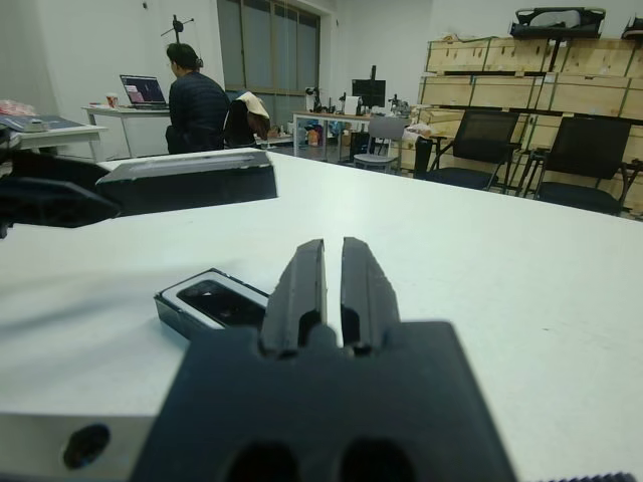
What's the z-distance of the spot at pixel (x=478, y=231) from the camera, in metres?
0.40
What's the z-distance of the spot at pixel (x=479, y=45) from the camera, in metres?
2.60
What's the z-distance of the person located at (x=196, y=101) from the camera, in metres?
2.12
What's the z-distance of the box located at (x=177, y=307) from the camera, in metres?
0.20
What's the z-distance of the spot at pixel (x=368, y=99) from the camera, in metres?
3.68
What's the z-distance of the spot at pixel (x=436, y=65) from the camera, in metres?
2.92
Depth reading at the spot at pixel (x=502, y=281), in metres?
0.29
